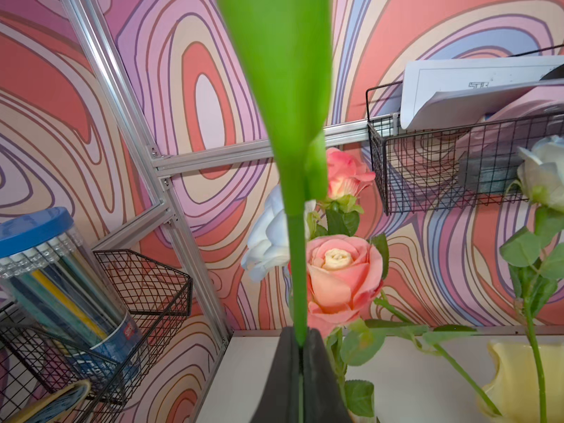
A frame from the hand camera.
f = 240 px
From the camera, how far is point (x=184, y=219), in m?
~0.576 metres

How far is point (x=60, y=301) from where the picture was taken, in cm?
~24.7 centimetres

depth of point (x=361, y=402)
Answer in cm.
~21.9 centimetres

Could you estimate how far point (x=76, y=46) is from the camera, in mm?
~412 millimetres

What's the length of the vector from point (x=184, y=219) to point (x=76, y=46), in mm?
~337 millimetres

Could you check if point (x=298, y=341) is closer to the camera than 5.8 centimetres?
No

